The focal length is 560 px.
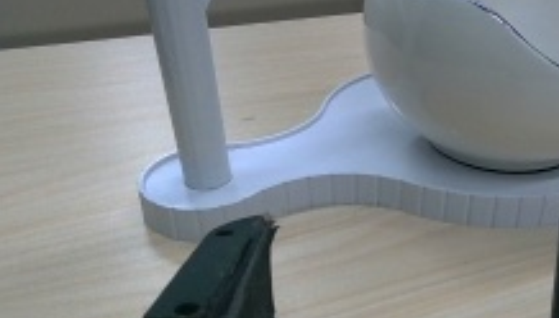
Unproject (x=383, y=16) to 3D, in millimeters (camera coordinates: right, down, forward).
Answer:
(41, -55, 220)

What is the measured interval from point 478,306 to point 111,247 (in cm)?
14.3

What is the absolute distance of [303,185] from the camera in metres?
0.242

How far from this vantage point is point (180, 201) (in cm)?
23.4

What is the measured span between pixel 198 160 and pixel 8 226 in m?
0.085

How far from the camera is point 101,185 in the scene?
277 mm

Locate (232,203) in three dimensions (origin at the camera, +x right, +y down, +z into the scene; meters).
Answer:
(-0.018, 0.018, 0.231)

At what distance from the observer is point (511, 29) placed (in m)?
0.182

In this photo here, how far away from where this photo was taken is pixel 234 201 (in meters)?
0.232

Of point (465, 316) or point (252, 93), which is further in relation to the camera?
point (252, 93)

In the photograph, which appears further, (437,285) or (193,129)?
(193,129)

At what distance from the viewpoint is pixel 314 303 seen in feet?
0.626

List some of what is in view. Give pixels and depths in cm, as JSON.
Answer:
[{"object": "stand", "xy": [180, 50], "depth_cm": 21.5}]

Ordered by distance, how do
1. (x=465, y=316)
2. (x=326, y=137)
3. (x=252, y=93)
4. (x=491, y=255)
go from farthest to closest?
(x=252, y=93), (x=326, y=137), (x=491, y=255), (x=465, y=316)

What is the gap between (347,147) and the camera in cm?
26.2

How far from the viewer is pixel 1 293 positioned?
211 mm

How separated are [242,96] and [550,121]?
21.2cm

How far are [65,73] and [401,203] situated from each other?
0.284 metres
